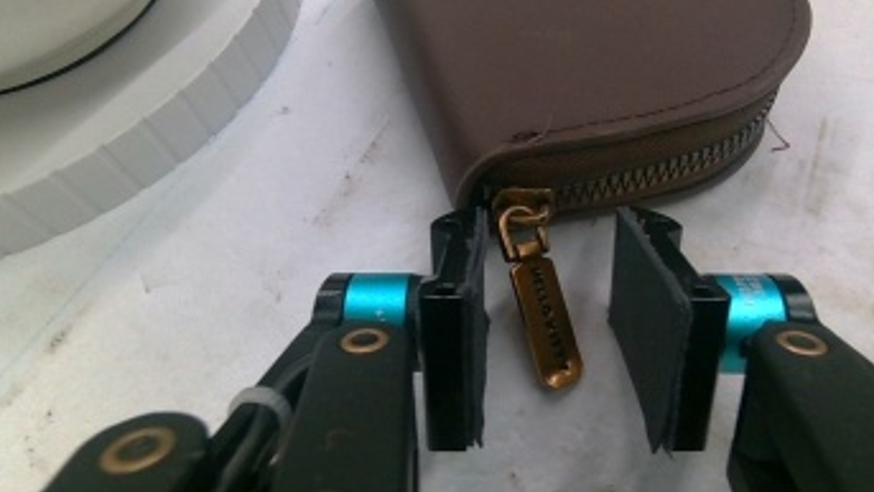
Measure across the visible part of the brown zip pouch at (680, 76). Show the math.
Actual size ≈ 7.9 cm
Edges: (442, 171), (809, 25)
Size in pixels = √((809 − 442)² + (171 − 25)²) = 395 px
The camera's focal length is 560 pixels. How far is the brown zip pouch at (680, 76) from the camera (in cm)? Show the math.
Depth = focal length × actual size / size in pixels = 560 × 7.9 / 395 = 11.2 cm
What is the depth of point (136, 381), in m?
0.108
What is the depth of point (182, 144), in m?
0.133
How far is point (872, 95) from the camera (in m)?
0.137
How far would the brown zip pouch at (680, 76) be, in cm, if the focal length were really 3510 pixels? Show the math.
Depth = focal length × actual size / size in pixels = 3510 × 7.9 / 395 = 70.2 cm
